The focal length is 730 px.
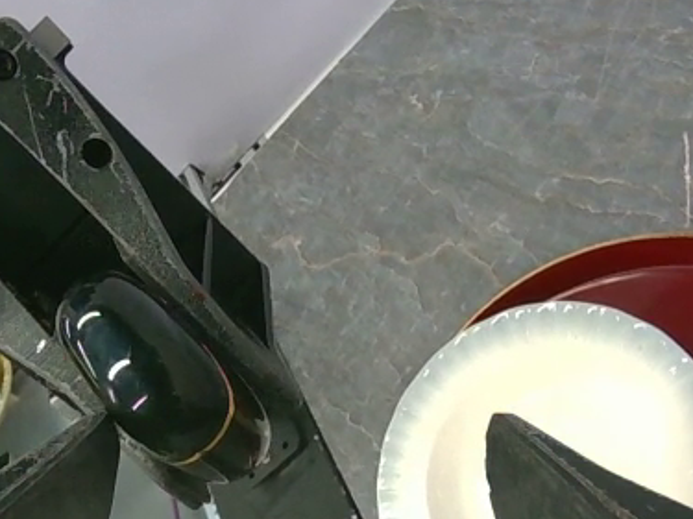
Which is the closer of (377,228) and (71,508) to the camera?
(71,508)

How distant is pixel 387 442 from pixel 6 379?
1.871 ft

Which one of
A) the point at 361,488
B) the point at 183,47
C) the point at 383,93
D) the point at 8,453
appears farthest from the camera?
the point at 8,453

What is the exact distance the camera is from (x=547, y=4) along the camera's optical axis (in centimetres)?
61.0

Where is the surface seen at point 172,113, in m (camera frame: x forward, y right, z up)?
(0.799, -0.191, 0.158)

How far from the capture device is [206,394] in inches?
5.40

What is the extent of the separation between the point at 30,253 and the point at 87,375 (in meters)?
0.07

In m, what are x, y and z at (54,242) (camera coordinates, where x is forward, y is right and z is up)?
(0.199, -0.082, 0.005)

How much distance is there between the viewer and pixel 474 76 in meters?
0.63

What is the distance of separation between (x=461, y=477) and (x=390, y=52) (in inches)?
16.62

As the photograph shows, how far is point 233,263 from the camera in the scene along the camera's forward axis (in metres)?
0.22

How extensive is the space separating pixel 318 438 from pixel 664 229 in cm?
28.8

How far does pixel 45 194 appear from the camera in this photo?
0.20 meters

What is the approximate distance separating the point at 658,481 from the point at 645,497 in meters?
0.32

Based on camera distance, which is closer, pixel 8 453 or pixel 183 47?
pixel 183 47

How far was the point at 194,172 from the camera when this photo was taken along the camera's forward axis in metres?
0.84

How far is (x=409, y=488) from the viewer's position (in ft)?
1.47

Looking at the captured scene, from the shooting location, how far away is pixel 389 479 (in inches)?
17.91

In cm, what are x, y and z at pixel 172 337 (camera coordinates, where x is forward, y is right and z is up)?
(14.1, -3.4, -1.5)

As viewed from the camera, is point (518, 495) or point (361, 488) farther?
point (361, 488)

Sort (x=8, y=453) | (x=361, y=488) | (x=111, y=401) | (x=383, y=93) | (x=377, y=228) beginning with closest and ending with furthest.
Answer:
(x=111, y=401)
(x=361, y=488)
(x=377, y=228)
(x=383, y=93)
(x=8, y=453)

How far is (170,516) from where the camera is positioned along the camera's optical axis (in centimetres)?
62.0

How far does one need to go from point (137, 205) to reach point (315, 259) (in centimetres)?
47.3
